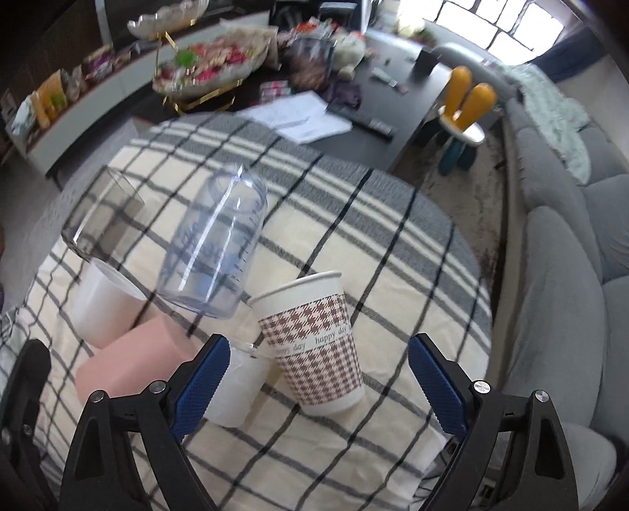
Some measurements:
Query: If this photo were mirrored horizontally, which would appear on the left, the checked paper cup at [302, 316] or the pink cup at [151, 350]?
Result: The checked paper cup
Query: Which direction, right or left, must x grow across the image so that the pink cup at [151, 350] gets a smaller x than the checked paper cup at [302, 316]?
Result: Right
